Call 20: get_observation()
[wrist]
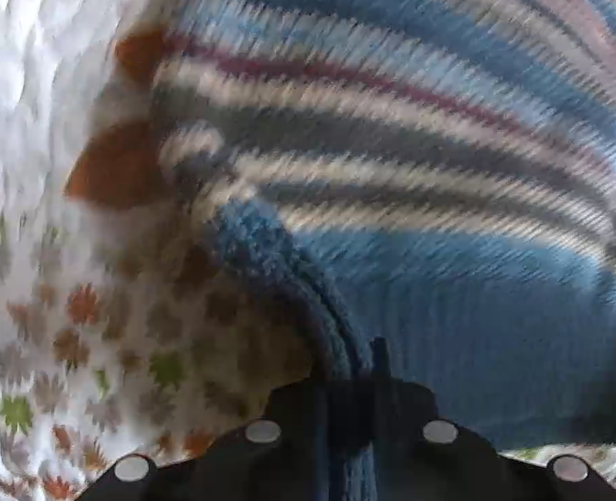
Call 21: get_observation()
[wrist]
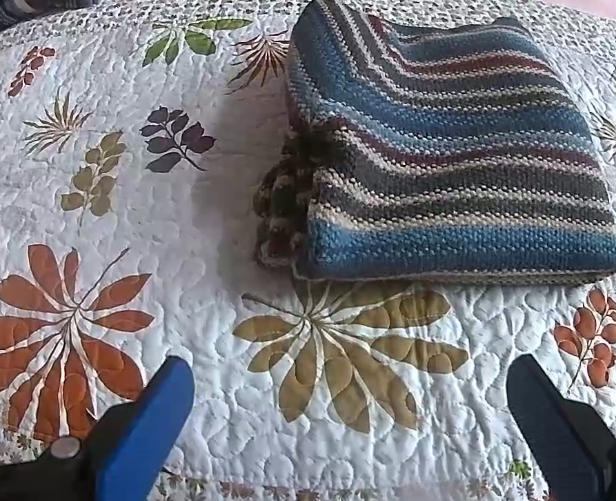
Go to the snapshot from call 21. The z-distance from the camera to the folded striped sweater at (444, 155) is 27.5cm.
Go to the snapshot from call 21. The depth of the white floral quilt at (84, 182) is 32.5cm.
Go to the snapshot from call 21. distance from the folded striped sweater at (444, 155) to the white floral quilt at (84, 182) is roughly 29.0cm
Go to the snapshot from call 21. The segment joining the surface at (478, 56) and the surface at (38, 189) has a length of 40.1cm.
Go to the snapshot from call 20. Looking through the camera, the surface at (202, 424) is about 13.6cm away.
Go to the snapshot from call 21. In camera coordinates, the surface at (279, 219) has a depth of 26.8cm.
